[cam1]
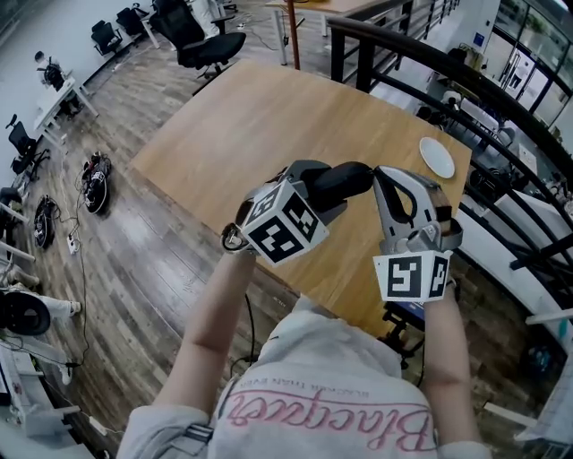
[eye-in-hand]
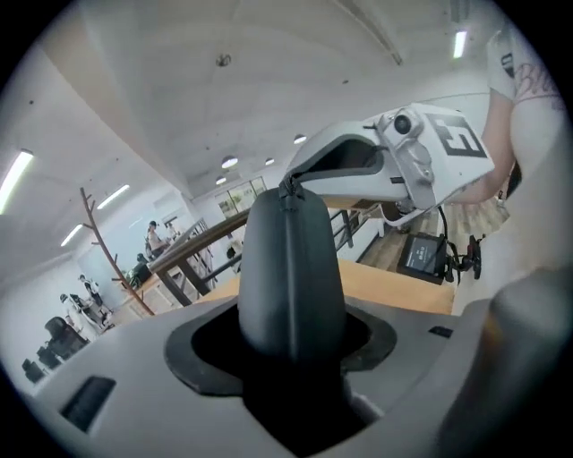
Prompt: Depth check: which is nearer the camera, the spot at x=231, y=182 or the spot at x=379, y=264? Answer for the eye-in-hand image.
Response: the spot at x=379, y=264

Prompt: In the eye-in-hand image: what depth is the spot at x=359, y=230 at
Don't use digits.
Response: one hundred seventy-one centimetres

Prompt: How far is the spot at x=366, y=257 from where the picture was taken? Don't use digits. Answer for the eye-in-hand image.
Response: one hundred fifty-four centimetres

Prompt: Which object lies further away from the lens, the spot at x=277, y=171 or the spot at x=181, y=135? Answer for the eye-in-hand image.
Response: the spot at x=277, y=171

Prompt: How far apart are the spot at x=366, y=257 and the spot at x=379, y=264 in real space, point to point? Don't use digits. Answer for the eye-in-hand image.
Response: twenty-one centimetres

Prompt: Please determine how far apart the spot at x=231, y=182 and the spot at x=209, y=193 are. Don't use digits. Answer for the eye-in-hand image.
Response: one hundred twelve centimetres

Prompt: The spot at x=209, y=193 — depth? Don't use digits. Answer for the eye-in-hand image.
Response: five hundred sixty-four centimetres

